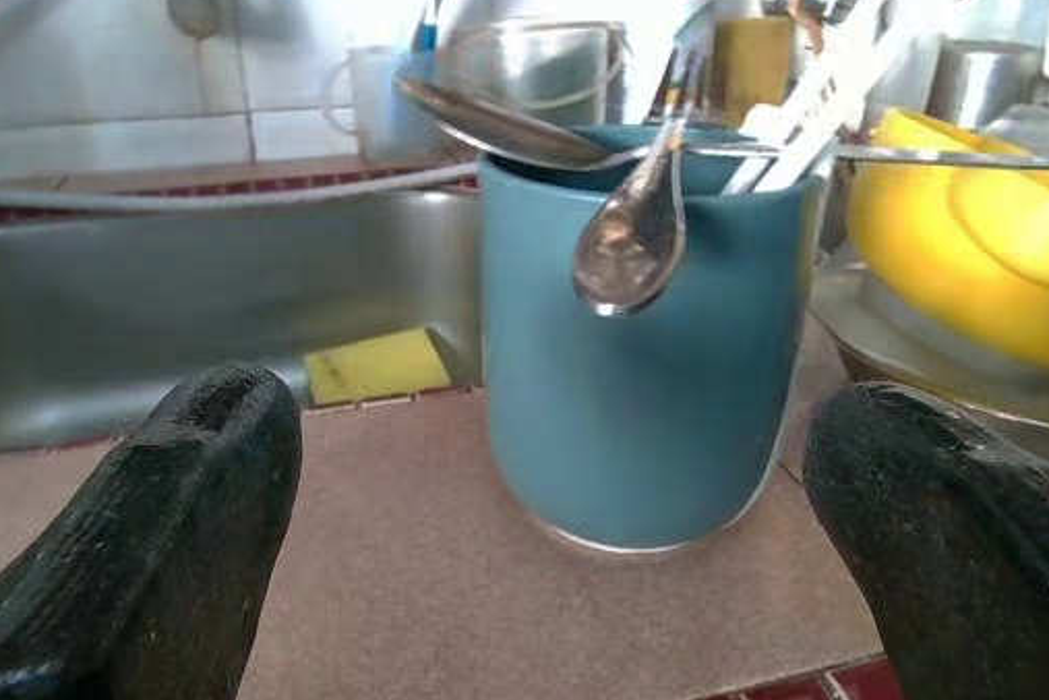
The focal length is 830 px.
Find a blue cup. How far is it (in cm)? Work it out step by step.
Location: (636, 425)
Edges: (485, 353), (795, 353)
Size in the image = 795 - 485 = 310 px
True size ≈ 7.5 cm
Distance from the camera = focal length · true size / size in the image = 830 · 7.5 / 310 = 20.1 cm
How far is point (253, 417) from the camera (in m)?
0.089
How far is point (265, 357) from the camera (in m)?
0.616
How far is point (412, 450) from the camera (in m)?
0.264
